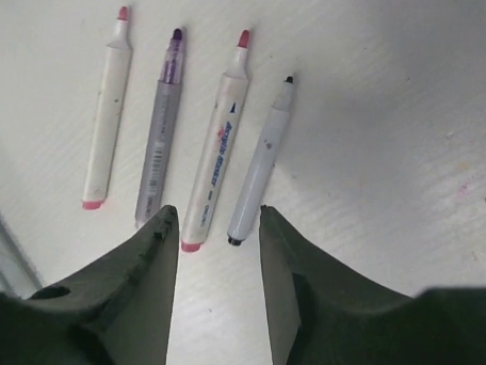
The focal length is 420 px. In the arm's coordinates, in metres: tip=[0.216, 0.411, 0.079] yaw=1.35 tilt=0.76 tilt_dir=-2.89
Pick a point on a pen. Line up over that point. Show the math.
Pen: at (254, 188)
Spot straight below the gripper: (263, 180)
Offset right in the picture: about -0.005 m
Offset up in the picture: about -0.004 m
Picture right, in the arm's axes = (cos(yaw), sin(yaw)) = (cos(1.35), sin(1.35)) = (0.219, 0.976)
Picture up, in the arm's axes = (-sin(yaw), cos(yaw)) = (-0.976, 0.219)
Move = offset right * picture right + offset up * picture up = -0.005 * (0.219, 0.976) + (-0.004) * (-0.976, 0.219) = (0.003, -0.006) m
Target = tip + move = (0.216, 0.411) + (0.003, -0.006) = (0.219, 0.405) m
Length of the move = sqrt(0.003^2 + (-0.006)^2) = 0.007 m
Already lined up (within 0.02 m)? 0.007 < 0.02, so yes
